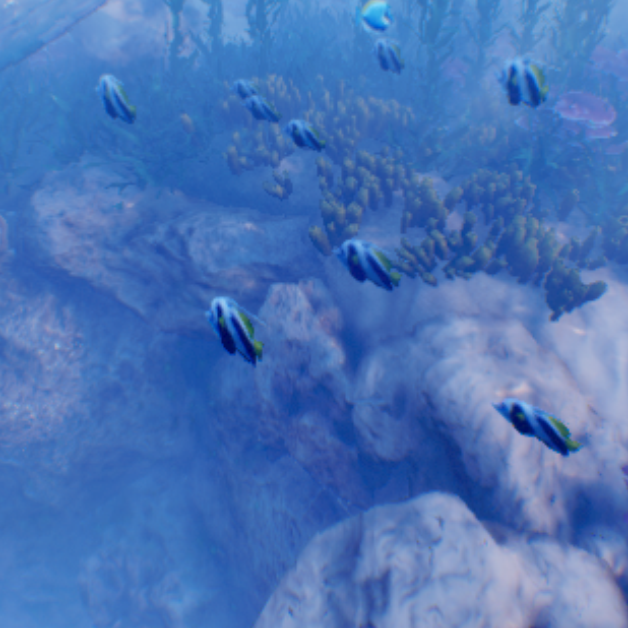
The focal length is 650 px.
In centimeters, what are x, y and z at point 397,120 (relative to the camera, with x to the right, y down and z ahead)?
(148, -349, 1125)

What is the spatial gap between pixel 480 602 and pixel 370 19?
640cm

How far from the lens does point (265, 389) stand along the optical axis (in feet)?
30.4

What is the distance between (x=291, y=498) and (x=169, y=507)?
387 cm

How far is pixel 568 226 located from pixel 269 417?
17.4 ft

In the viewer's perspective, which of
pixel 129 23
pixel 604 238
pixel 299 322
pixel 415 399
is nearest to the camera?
pixel 415 399

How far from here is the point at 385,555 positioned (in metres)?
6.75

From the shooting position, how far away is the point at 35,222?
33.4 ft

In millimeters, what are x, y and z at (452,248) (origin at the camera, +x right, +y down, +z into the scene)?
(1906, -962, 9084)

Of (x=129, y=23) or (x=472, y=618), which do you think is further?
(x=129, y=23)

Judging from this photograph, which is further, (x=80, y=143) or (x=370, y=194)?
(x=80, y=143)

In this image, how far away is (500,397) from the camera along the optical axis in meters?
7.30

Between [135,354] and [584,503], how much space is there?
7.21 m

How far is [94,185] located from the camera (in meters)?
10.8

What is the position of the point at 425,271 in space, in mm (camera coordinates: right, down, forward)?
(1494, -637, 8870)

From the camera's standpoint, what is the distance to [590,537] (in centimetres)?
694

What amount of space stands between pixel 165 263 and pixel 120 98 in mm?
3370

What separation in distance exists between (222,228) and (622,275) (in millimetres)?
5881

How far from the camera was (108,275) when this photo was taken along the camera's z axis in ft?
33.9

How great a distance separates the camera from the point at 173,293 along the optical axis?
10115mm

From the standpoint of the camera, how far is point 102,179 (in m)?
10.8

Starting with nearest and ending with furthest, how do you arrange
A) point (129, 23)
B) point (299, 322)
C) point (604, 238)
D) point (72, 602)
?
point (299, 322) < point (604, 238) < point (129, 23) < point (72, 602)

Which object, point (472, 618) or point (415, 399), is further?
point (415, 399)
